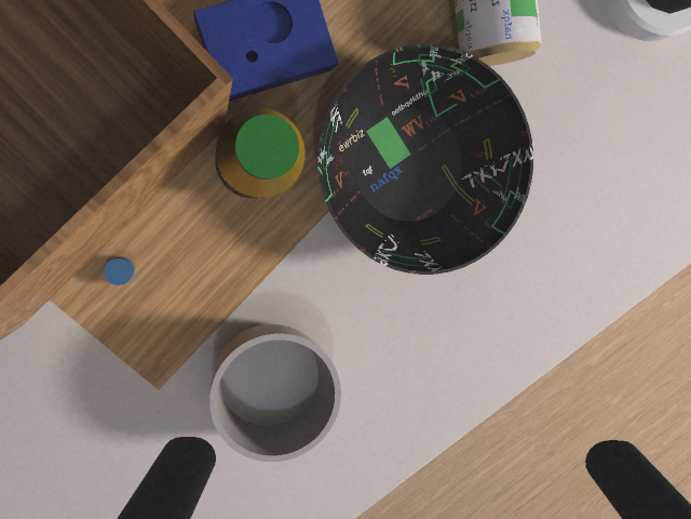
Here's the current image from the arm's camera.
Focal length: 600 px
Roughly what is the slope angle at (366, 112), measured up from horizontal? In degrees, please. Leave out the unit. 46
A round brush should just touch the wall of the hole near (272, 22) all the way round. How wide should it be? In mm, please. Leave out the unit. 25
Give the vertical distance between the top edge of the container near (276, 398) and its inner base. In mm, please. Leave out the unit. 44
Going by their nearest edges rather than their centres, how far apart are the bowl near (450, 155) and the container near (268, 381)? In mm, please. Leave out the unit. 63
